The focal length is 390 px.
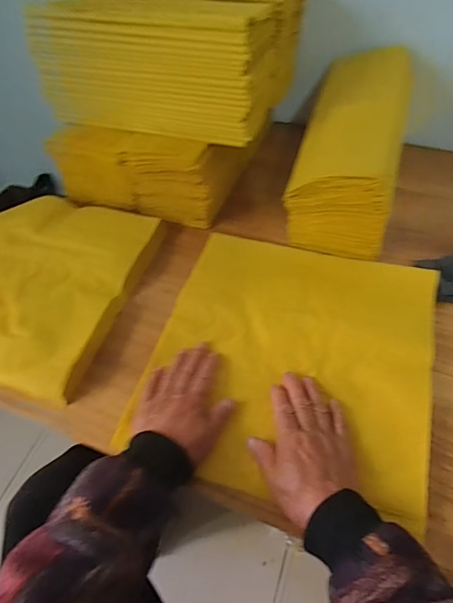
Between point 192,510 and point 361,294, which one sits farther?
point 192,510

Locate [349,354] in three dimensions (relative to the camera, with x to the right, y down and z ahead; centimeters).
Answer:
(14.6, 6.3, 46.3)

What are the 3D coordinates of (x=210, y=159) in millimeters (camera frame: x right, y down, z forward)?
(-22, -200, 551)

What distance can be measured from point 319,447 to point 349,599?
0.121m

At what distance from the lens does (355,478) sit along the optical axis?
0.379m

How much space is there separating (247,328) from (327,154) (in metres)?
0.254

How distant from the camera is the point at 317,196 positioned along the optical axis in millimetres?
488

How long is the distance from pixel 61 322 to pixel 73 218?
192mm

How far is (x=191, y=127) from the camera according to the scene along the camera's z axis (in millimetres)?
524

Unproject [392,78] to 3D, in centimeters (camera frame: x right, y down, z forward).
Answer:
(22.2, -29.9, 52.1)

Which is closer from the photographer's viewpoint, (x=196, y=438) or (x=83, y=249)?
(x=196, y=438)

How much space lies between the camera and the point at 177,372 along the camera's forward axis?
461 millimetres

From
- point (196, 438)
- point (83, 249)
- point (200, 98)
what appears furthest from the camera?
point (83, 249)

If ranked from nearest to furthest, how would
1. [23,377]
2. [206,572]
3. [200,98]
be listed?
1. [23,377]
2. [200,98]
3. [206,572]

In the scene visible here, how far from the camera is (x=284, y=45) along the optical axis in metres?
0.562

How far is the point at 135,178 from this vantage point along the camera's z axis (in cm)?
58.8

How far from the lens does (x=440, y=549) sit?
0.354m

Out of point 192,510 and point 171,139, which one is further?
point 192,510

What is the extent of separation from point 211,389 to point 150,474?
122mm

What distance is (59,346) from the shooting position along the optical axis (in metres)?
0.473

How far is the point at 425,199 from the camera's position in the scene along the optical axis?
60.9cm

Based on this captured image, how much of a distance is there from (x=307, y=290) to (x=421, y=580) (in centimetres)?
32.6

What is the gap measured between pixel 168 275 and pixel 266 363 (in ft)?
0.656
